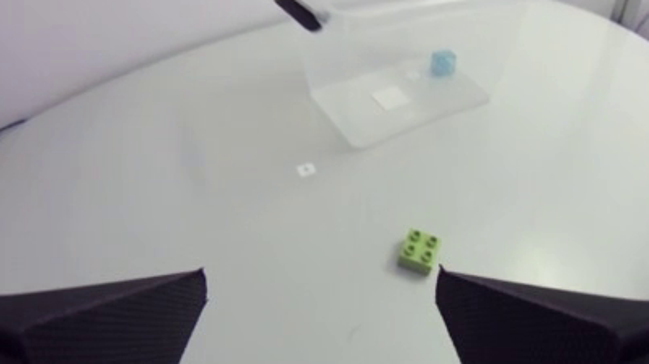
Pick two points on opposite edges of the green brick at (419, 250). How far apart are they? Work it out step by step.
Real size ≈ 3.9 cm
Endpoints: (409, 271), (428, 233)
Size in the image = √((428 − 409)² + (271 − 233)²) = 42 px
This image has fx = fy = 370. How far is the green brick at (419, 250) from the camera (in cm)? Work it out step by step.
Depth = focal length × real size ÷ size in the image = 370 × 3.9 ÷ 42 = 34.4 cm
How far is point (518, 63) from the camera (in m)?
0.534
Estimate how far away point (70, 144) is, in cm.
48.0
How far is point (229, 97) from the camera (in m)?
0.507
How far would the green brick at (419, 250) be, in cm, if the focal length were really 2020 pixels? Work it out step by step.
Depth = focal length × real size ÷ size in the image = 2020 × 3.9 ÷ 42 = 187.6 cm
